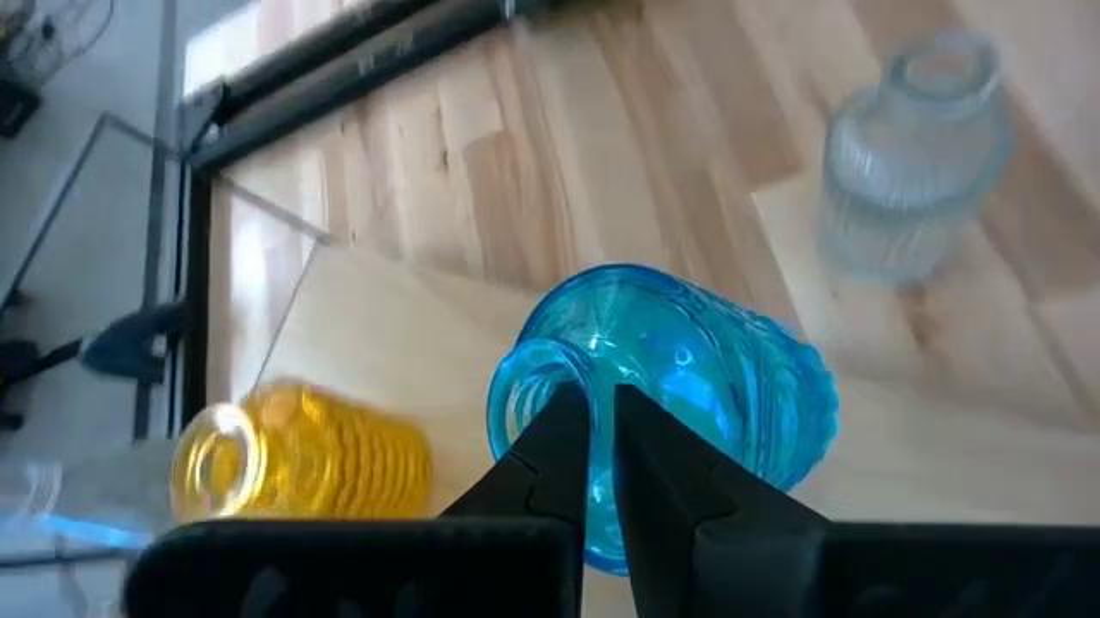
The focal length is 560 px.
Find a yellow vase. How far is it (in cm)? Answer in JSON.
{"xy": [296, 454], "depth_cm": 20.6}
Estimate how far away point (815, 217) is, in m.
0.291
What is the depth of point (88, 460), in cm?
23.4
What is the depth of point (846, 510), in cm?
21.1
